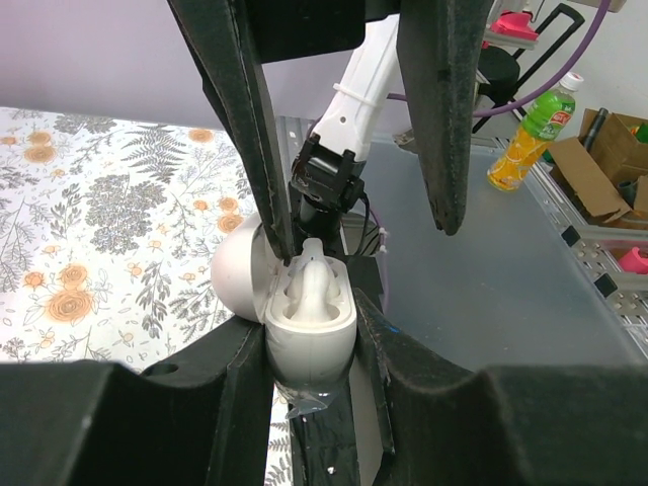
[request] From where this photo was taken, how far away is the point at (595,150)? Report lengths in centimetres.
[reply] 203.1 cm
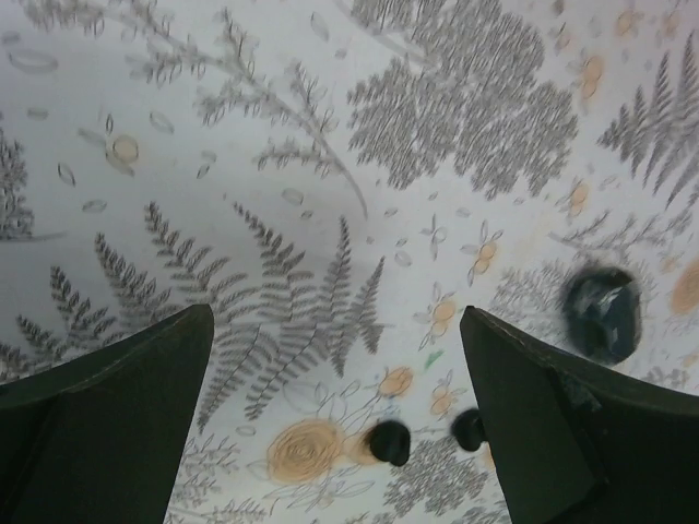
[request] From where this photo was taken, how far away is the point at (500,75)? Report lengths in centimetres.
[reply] 17.9 cm
